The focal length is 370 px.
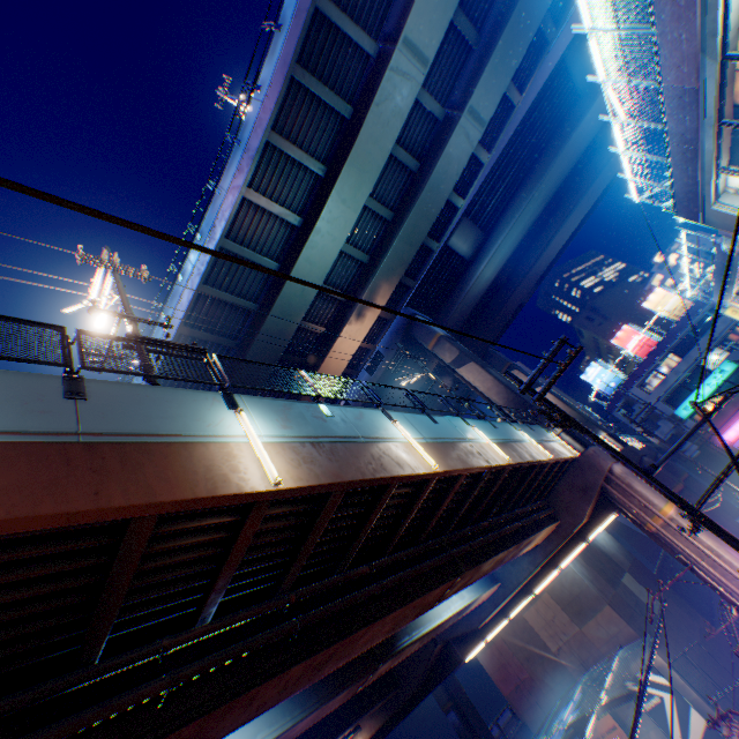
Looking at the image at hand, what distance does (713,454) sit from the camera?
40688 millimetres

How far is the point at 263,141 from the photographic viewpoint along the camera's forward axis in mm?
16656

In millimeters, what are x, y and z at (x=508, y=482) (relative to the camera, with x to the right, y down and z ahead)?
(5796, 4689, 15391)

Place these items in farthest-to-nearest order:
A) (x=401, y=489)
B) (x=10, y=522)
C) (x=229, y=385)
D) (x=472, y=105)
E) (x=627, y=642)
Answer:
(x=627, y=642) > (x=472, y=105) > (x=401, y=489) > (x=229, y=385) > (x=10, y=522)

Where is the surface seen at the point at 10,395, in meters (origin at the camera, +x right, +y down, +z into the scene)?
(-4.72, 0.34, 4.86)

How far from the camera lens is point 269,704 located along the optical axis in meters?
8.04

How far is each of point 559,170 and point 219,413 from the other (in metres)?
32.9

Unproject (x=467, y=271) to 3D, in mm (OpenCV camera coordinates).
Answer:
(8421, -8421, 31891)

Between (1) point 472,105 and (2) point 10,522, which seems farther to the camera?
(1) point 472,105

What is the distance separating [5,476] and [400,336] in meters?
27.1

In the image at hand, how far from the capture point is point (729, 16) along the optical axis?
8914 mm

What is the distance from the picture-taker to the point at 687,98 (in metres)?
11.2

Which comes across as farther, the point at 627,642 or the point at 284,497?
the point at 627,642

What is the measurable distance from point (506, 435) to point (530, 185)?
74.8 feet

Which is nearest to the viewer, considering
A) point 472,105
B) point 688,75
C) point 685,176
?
point 688,75

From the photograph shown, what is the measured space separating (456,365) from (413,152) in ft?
45.9

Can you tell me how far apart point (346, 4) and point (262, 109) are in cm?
547

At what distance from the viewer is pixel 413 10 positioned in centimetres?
1566

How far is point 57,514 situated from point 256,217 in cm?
1742

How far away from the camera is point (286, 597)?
7.95 metres

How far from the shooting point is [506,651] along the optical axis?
101ft

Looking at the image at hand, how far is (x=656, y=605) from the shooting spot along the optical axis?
102 ft

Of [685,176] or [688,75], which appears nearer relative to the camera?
[688,75]
